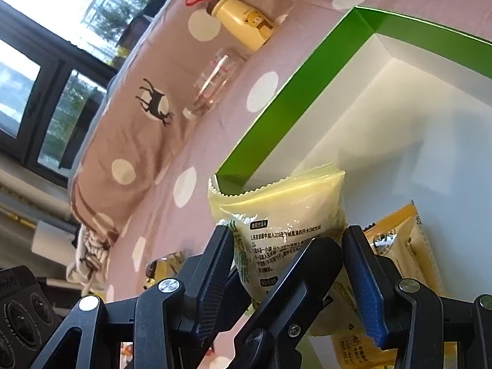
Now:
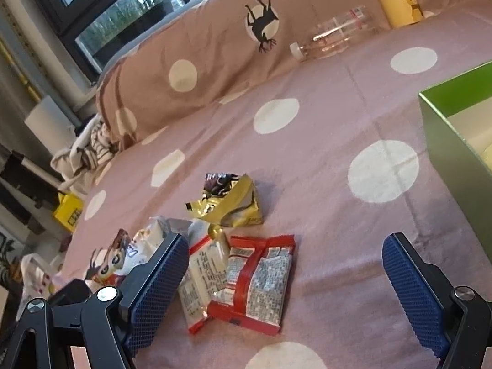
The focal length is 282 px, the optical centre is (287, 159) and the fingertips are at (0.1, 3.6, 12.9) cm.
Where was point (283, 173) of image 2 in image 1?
[196, 238]
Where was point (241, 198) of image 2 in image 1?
[166, 274]
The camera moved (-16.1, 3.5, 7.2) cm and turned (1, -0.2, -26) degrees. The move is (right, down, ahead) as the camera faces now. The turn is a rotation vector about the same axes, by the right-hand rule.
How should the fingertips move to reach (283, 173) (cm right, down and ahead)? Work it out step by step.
Match in image 1: (196, 238)
Lens distortion: too large to triangulate
Estimated depth ≈ 30.0 cm
Right of the camera = (x - centre x) · depth / focal length = (283 - 287) · 30.0 / 282 = -0.4 cm
Down from the camera = (y - centre y) · depth / focal length = (173 - 159) · 30.0 / 282 = 1.5 cm
From the fingertips = (right, down, depth) - fingertips = (-0.4, 1.5, 30.0) - (0.1, 3.6, 12.9) = (-0.5, -2.1, 17.1) cm
If I closed now, would that point be between the fingertips? no
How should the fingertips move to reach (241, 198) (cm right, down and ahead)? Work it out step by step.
Match in image 1: (166, 274)
Lens distortion: too large to triangulate
Estimated depth ≈ 23.7 cm
Right of the camera = (x - centre x) · depth / focal length = (241 - 287) · 23.7 / 282 = -3.9 cm
Down from the camera = (y - centre y) · depth / focal length = (198 - 159) · 23.7 / 282 = 3.3 cm
From the fingertips = (right, down, depth) - fingertips = (-3.9, 3.3, 23.7) - (0.1, 3.6, 12.9) = (-4.0, -0.3, 10.8) cm
If I closed now, would that point be between the fingertips? no
